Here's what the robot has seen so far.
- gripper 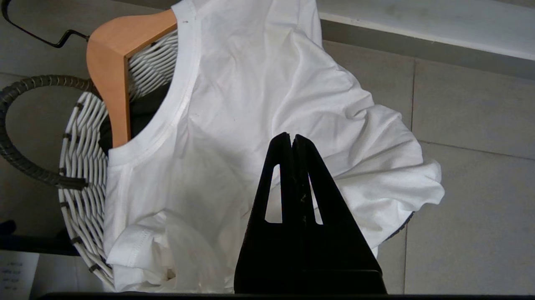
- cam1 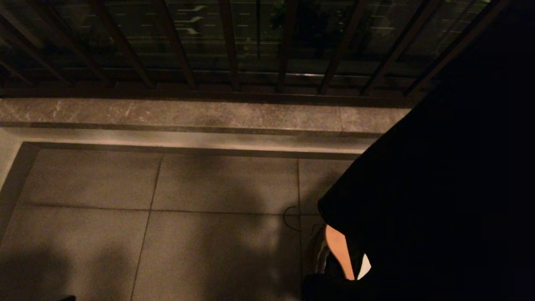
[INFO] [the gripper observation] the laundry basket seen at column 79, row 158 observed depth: 34 centimetres
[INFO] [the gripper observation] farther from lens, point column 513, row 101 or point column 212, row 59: Point column 513, row 101
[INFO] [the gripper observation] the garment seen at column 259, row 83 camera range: 35 centimetres
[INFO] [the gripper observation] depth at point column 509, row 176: 74 centimetres
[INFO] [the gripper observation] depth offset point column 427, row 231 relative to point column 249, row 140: 38 centimetres
